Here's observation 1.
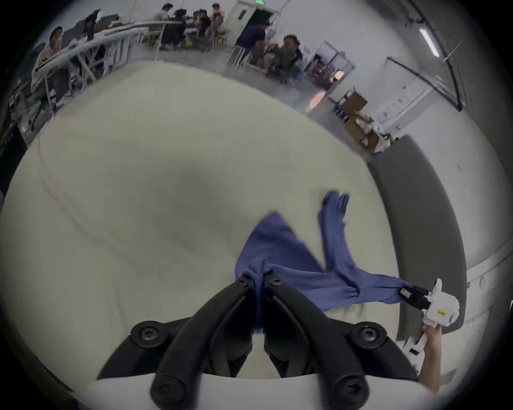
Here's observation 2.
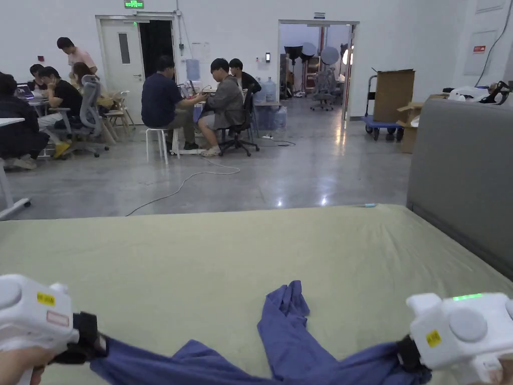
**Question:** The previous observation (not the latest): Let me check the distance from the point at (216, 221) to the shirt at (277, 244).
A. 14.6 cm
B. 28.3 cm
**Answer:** A. 14.6 cm

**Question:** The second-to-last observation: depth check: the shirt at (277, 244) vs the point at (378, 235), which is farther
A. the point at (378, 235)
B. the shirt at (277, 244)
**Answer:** A. the point at (378, 235)

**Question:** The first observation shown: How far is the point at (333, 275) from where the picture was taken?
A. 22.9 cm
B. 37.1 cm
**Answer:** B. 37.1 cm

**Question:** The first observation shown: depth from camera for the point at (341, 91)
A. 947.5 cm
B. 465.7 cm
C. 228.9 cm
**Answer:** B. 465.7 cm

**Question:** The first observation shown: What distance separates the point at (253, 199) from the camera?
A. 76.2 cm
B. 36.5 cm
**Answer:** B. 36.5 cm

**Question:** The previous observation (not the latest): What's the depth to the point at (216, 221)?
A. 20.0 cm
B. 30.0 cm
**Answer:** B. 30.0 cm

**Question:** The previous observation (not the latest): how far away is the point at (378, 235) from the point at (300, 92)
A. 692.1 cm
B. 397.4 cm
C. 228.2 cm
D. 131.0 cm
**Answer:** B. 397.4 cm

